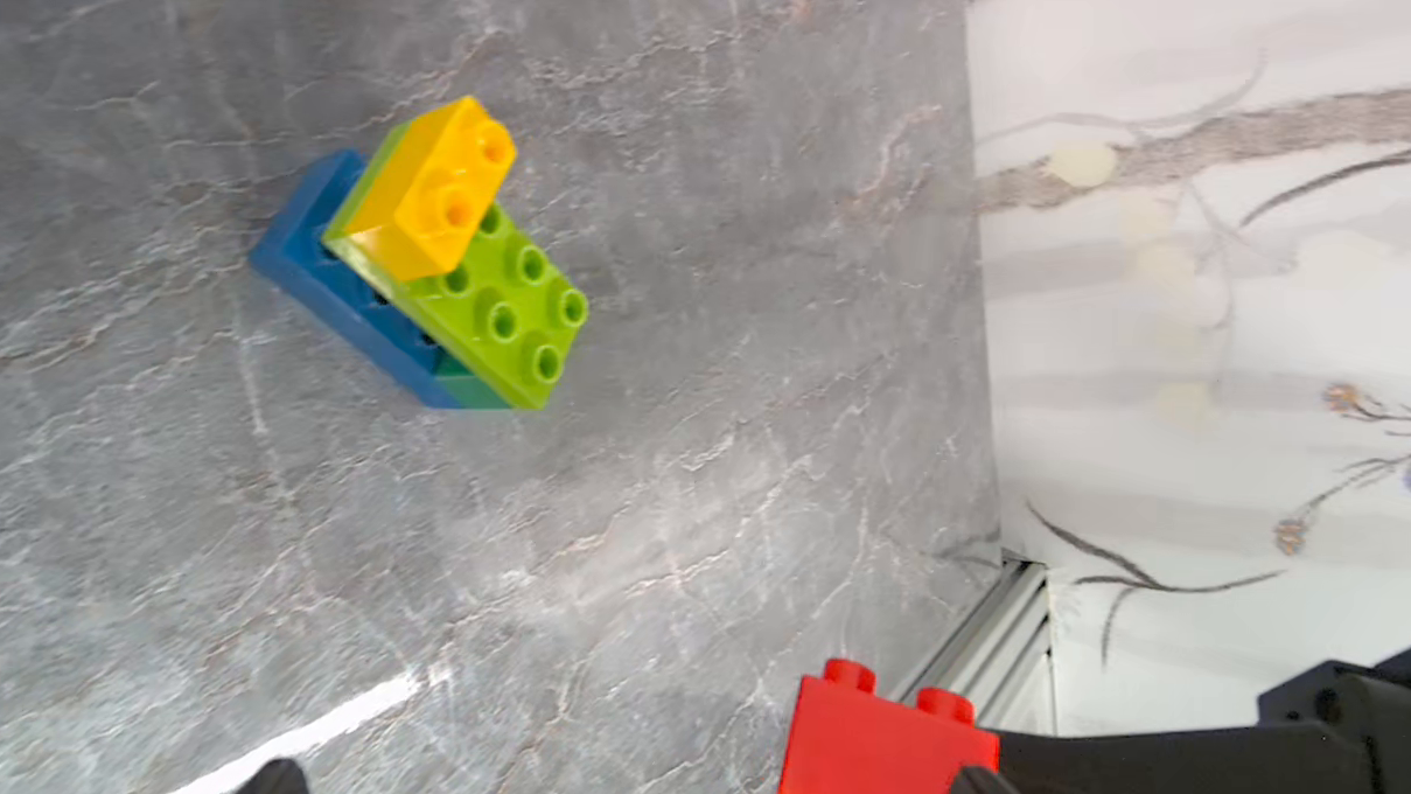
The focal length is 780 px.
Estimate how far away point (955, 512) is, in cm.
54.8
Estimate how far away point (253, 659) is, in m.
0.19
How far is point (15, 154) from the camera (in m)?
0.16
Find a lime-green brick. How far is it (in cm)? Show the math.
Pixel: (507, 312)
Edge pixels: (426, 331), (516, 227)
Apparent size = sqrt((516 - 426)**2 + (331 - 227)**2) = 138 px
True size ~ 3.3 cm
Distance = focal length * true size / apparent size = 780 * 3.3 / 138 = 18.7 cm
